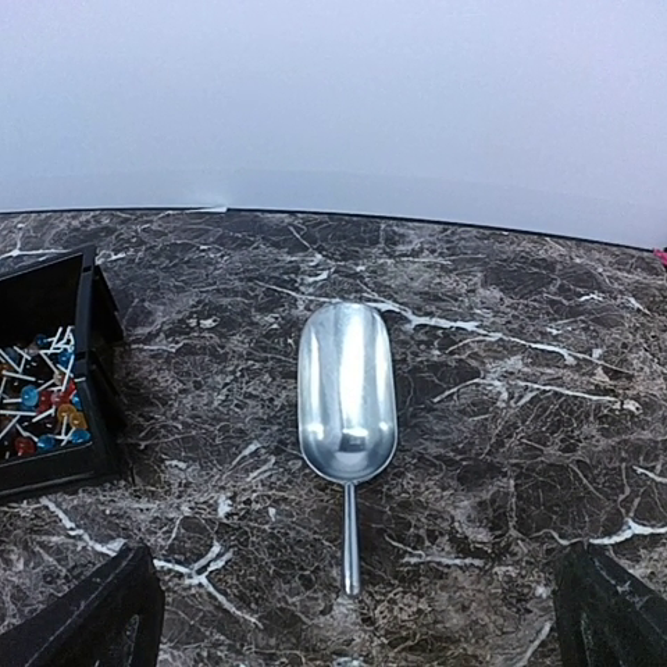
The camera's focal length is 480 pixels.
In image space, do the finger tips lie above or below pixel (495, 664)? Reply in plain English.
The finger tips appear above pixel (495, 664) in the photo.
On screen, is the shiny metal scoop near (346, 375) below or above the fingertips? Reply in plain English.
The shiny metal scoop near (346, 375) appears above the fingertips in the photo.
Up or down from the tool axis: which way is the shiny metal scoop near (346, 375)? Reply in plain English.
In the gripper frame, pointing straight at the shiny metal scoop near (346, 375) requires the gripper to move down.
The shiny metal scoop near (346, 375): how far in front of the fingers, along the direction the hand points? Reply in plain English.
The forward distance from the fingertips along the approach axis to the shiny metal scoop near (346, 375) is 7.1 in.
